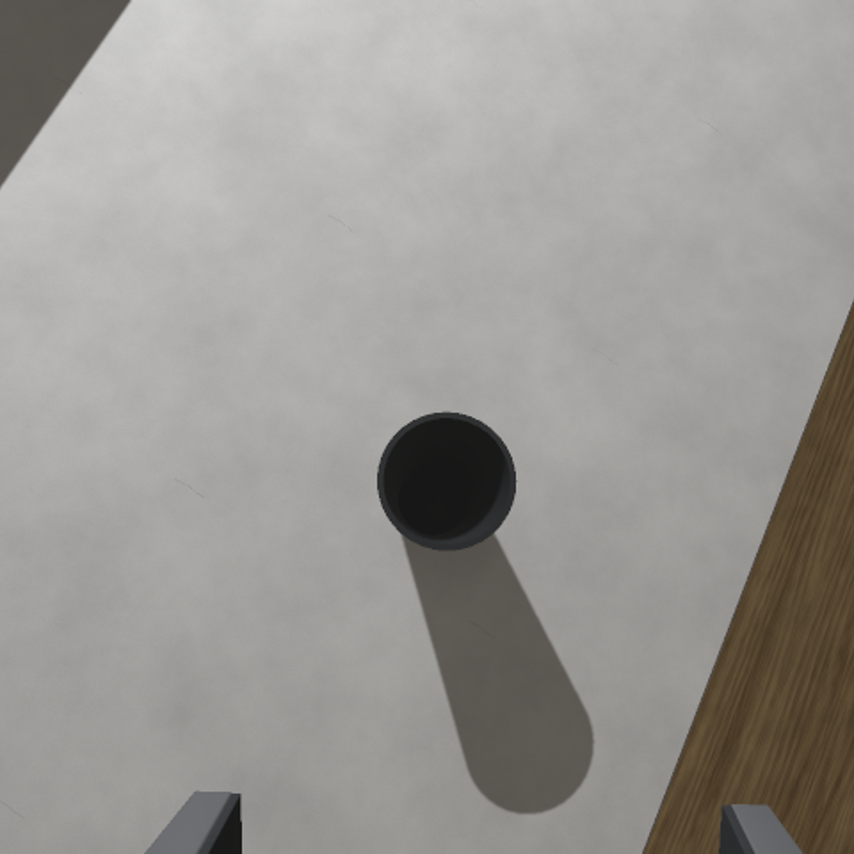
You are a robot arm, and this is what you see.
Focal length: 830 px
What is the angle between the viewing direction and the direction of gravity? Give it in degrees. 12°
